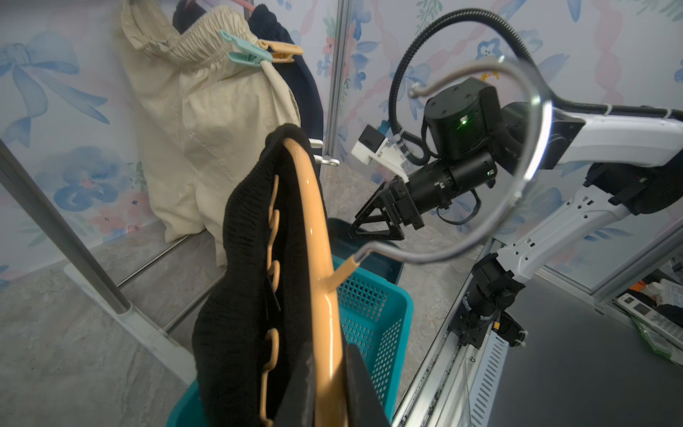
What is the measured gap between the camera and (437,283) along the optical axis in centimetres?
64.2

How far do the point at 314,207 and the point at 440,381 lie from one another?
1.689 feet

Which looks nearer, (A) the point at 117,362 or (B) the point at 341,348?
(B) the point at 341,348

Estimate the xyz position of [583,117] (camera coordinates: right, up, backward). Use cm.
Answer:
(29.2, 11.1, -28.2)

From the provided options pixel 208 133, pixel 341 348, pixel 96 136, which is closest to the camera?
pixel 341 348

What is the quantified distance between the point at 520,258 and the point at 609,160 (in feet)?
0.720

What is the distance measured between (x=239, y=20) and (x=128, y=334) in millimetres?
537

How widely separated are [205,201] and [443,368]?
1.950ft

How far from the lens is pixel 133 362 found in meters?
0.417

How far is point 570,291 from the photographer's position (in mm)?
686

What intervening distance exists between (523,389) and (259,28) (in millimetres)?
776

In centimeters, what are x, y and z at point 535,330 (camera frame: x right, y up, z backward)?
(48.4, -25.5, -57.9)

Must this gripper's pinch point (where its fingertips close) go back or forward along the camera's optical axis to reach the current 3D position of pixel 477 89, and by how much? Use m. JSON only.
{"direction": "forward", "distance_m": 0.158}

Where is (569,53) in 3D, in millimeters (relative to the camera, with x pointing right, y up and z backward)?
(518, 342, -530)

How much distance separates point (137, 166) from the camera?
23.44 inches

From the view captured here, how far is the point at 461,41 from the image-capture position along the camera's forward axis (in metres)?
0.651

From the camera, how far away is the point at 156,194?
538mm

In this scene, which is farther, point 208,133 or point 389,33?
point 389,33

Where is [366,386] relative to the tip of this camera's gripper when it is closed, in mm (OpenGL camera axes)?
(9, 4, 26)

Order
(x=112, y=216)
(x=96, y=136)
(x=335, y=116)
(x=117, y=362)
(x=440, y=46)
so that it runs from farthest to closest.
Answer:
(x=335, y=116) → (x=440, y=46) → (x=112, y=216) → (x=96, y=136) → (x=117, y=362)

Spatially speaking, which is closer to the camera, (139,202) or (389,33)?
(139,202)

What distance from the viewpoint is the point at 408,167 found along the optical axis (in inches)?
13.37

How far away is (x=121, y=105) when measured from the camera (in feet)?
1.709

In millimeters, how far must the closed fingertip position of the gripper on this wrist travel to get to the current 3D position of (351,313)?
474

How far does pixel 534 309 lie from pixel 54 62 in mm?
1151

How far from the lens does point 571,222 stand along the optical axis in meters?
0.411

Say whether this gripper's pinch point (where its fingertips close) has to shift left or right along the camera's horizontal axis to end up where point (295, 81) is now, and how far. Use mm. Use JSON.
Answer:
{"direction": "left", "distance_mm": 67}
